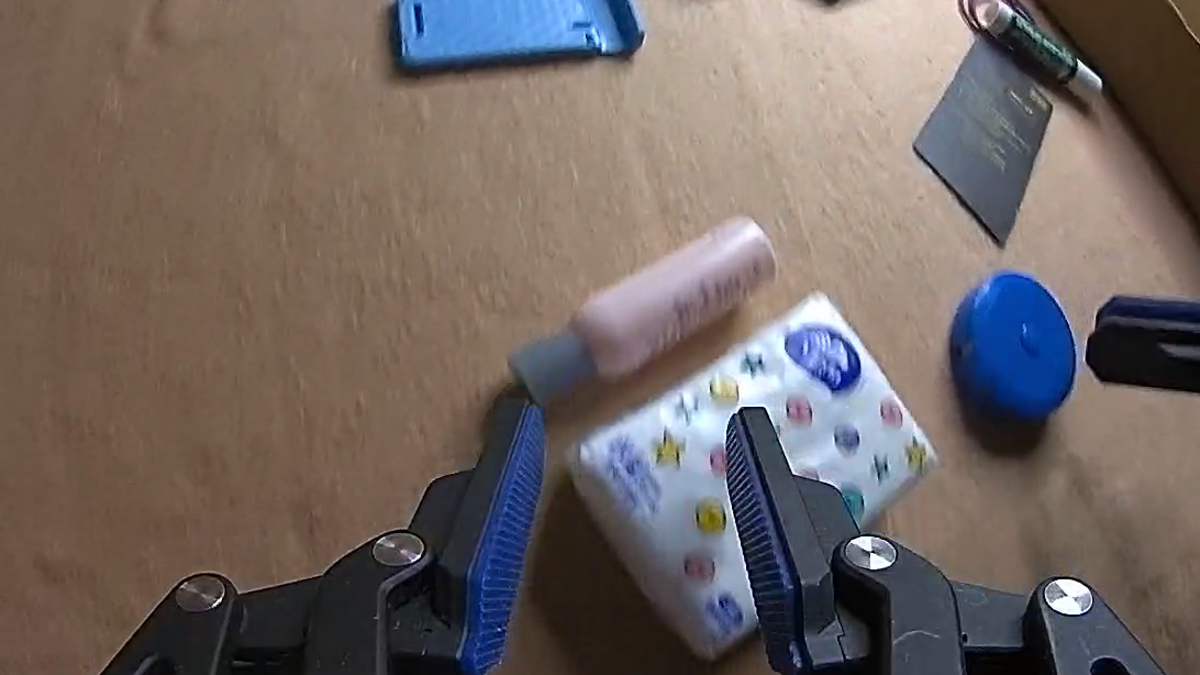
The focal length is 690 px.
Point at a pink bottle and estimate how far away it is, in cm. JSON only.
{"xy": [628, 324], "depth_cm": 15.6}
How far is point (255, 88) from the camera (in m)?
0.186
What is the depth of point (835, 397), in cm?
14.8
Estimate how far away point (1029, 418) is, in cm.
17.8
